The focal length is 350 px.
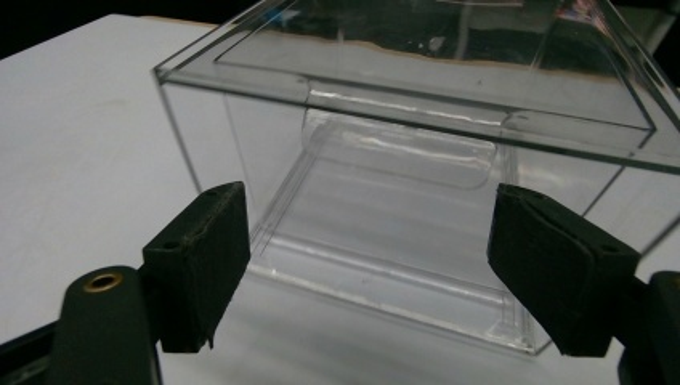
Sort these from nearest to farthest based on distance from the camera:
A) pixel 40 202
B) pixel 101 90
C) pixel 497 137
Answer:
pixel 497 137
pixel 40 202
pixel 101 90

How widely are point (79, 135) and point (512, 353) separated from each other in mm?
335

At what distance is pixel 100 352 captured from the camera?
48 mm

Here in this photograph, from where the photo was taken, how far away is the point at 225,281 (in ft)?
0.269

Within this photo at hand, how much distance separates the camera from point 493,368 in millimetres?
155

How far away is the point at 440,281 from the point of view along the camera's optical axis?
0.185 m

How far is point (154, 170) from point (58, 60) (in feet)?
0.822

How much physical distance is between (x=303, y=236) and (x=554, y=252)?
0.148 meters

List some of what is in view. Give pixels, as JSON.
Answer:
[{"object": "box", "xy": [401, 175]}]

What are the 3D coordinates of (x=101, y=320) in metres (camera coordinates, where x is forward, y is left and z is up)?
(0.054, 0.037, -0.020)

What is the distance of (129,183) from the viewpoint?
23.8 centimetres

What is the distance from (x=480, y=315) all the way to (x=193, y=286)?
0.150 metres

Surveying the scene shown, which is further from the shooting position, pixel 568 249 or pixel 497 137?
pixel 497 137

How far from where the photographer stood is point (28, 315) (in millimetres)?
172

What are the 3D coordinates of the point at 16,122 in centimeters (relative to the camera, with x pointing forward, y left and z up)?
(29.2, 27.2, 5.8)

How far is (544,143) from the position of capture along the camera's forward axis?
0.088 m

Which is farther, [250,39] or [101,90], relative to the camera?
[101,90]

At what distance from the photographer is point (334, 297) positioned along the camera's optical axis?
0.180m
